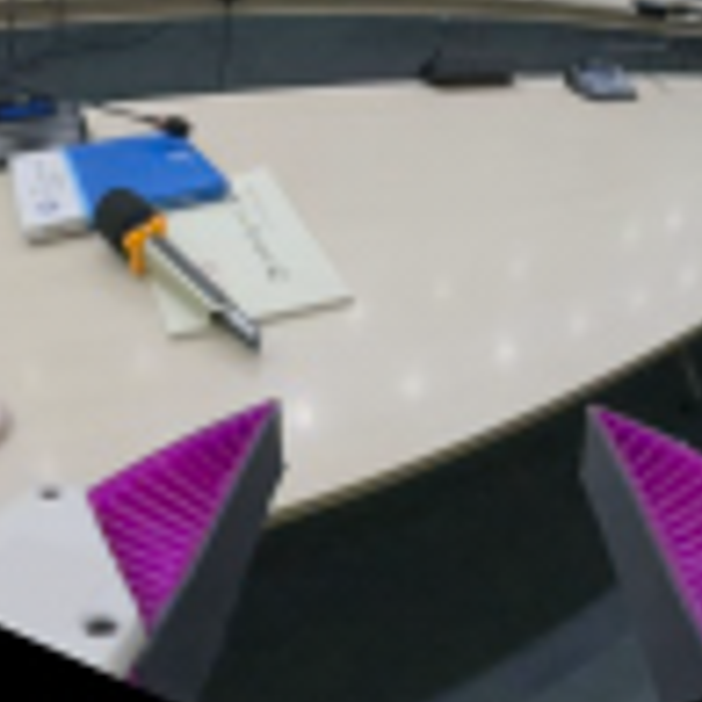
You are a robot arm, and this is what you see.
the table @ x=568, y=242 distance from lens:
891mm
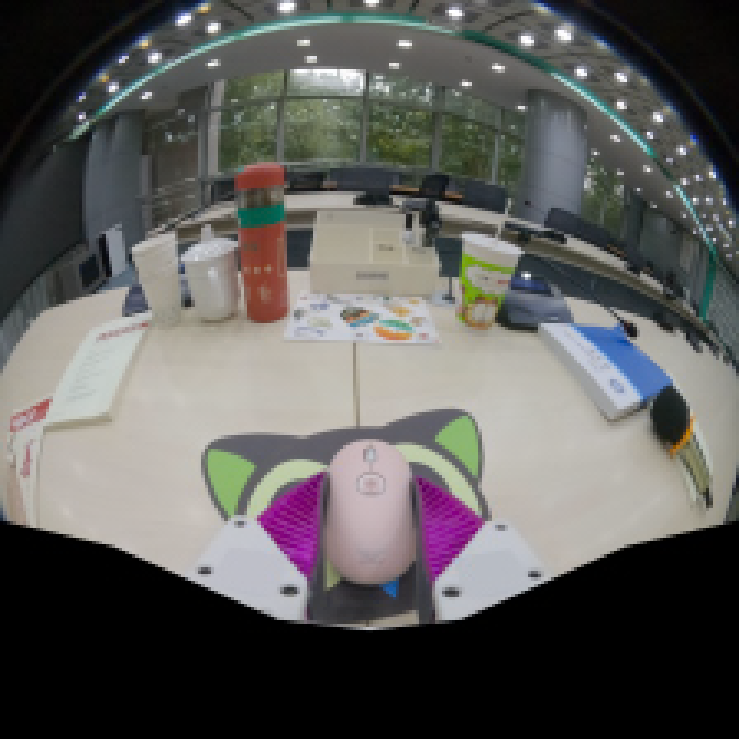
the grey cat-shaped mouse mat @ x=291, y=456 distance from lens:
230mm
